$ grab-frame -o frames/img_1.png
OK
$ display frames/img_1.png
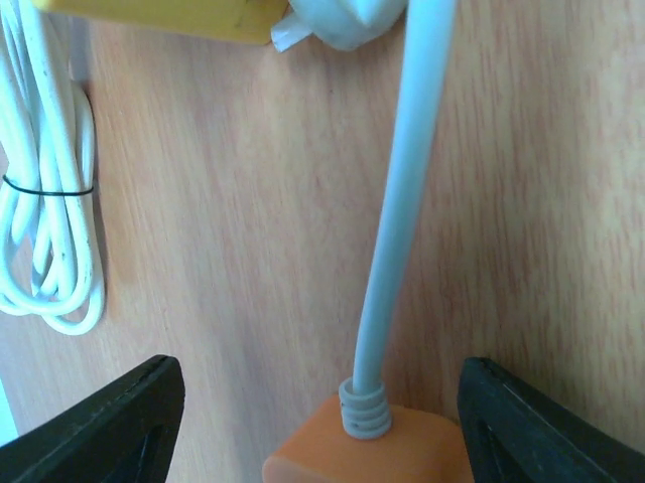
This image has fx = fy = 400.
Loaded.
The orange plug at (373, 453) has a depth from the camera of 9.5 cm.
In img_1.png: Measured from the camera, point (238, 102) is 12.4 cm away.
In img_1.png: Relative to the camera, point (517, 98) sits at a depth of 7.8 cm.
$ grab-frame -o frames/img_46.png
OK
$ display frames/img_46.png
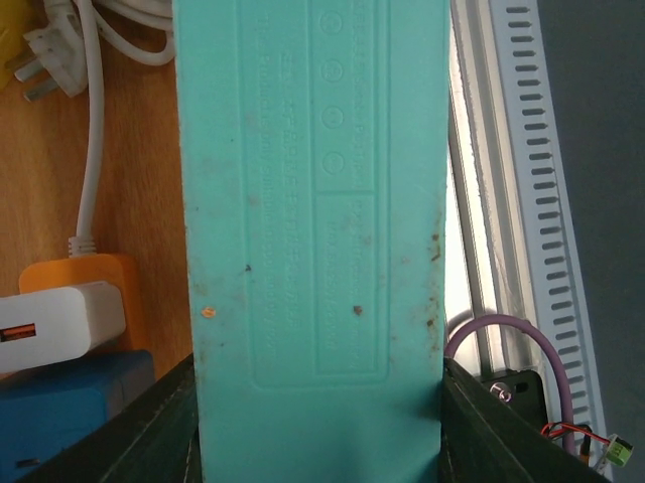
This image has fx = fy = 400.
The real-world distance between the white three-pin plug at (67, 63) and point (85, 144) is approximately 4.5 cm.
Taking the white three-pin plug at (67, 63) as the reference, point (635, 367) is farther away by 9.0 cm.
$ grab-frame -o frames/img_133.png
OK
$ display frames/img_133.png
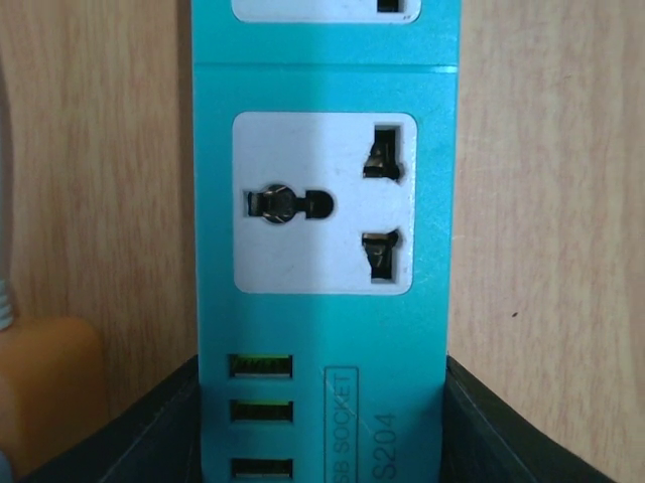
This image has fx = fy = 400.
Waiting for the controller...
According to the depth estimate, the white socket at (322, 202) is 7.4 cm from the camera.
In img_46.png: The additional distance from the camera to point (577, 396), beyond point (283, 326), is 20.9 cm.
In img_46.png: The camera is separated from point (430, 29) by 7.0 cm.
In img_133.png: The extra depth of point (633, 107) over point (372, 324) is 2.4 cm.
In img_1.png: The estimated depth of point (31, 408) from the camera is 39.1 cm.
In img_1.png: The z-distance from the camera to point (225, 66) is 12.3 cm.
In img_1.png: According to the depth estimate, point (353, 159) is 10.4 cm from the camera.
